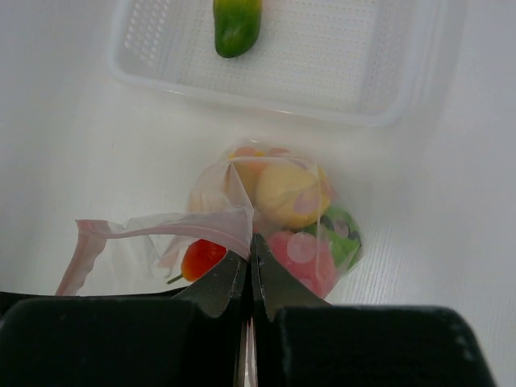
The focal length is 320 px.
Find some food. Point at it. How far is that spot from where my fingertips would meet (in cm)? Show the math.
Where the fingertips would meet: at (250, 239), depth ~ 14.9 cm
Food: at (237, 16), depth ~ 40.4 cm
Ahead = object depth - fingertip depth = 40.4 - 14.9 = 25.5 cm
Right of the fingertips ~ -2.3 cm
Down from the fingertips ~ -25.2 cm
Distance = sqrt(ahead**2 + right**2 + down**2) = sqrt(25.5**2 + (-2.3)**2 + (-25.2)**2) = 35.9 cm
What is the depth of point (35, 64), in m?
0.51
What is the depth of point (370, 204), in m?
0.41
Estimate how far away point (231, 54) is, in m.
0.43
